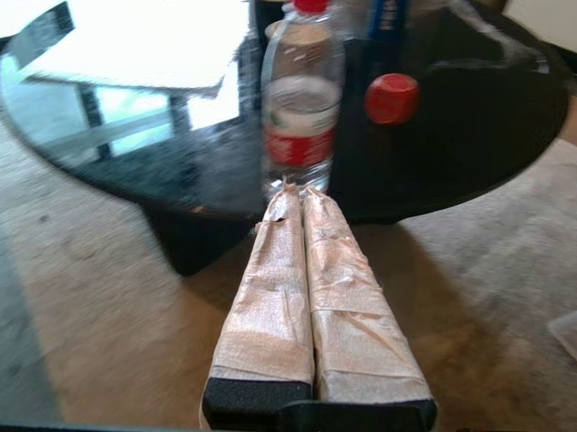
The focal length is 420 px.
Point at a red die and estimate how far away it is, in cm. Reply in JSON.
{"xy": [391, 99], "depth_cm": 52.8}
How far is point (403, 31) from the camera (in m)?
0.727
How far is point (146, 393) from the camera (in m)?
0.749
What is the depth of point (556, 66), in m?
0.671
